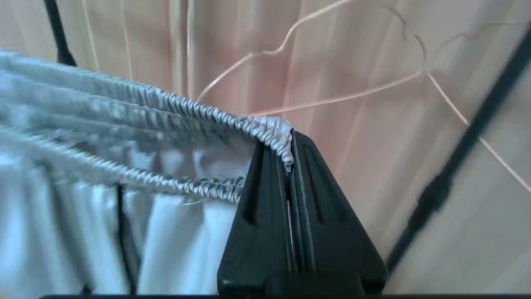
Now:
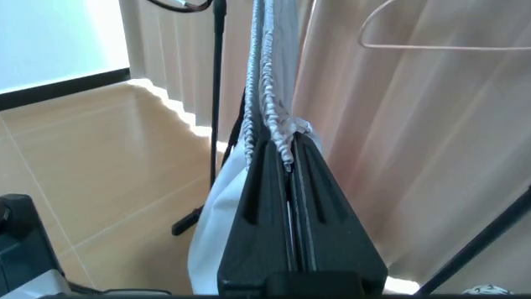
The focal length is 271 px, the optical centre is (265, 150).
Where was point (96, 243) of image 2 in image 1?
out of view
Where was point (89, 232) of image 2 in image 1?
out of view
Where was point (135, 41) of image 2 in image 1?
out of view
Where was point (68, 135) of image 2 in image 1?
out of view
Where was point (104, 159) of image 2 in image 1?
out of view
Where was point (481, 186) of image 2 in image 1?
[378, 202]
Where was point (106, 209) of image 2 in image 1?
out of view
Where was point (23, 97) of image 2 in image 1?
out of view
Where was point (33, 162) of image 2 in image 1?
out of view
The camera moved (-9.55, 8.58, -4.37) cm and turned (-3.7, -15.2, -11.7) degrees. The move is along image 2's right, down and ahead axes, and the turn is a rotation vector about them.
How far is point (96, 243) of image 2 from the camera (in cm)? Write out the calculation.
Same point in image 1: out of view, so can't triangulate
Depth by eye ≈ 101.3 cm
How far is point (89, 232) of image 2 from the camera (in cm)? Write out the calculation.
Same point in image 1: out of view, so can't triangulate
Depth by eye ≈ 104.2 cm
